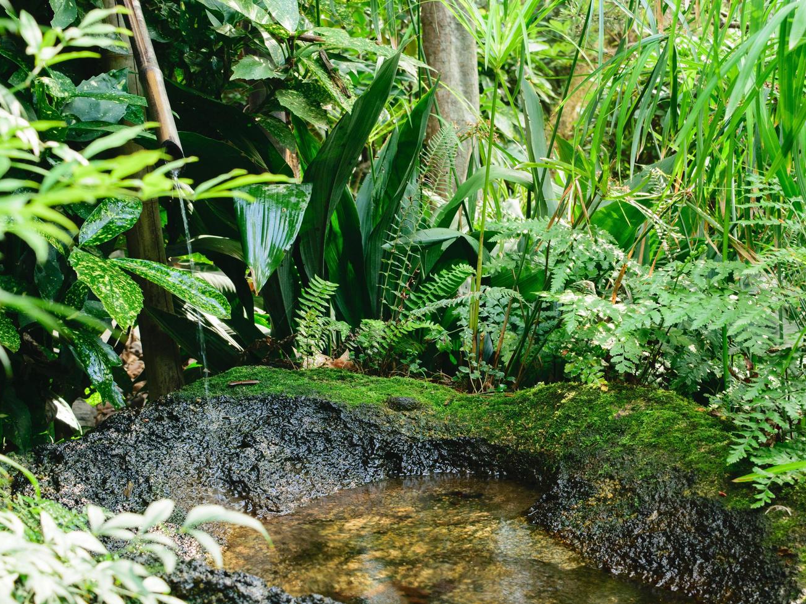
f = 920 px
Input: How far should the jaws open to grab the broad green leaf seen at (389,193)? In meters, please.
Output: approx. 0.09 metres
